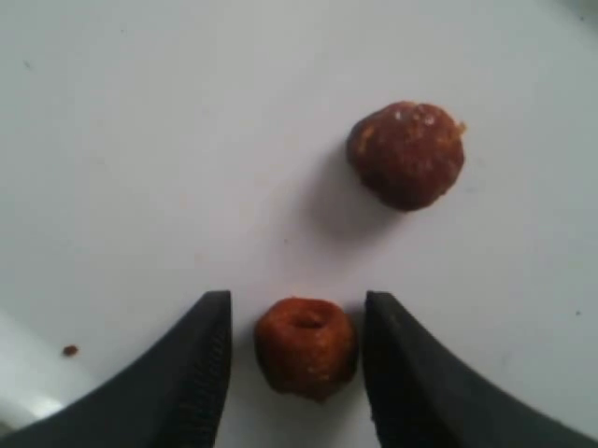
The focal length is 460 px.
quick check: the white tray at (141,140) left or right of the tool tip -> Left.
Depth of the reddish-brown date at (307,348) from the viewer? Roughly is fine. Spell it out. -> Eleven centimetres.
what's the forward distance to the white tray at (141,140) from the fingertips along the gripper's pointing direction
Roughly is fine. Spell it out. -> Two centimetres.
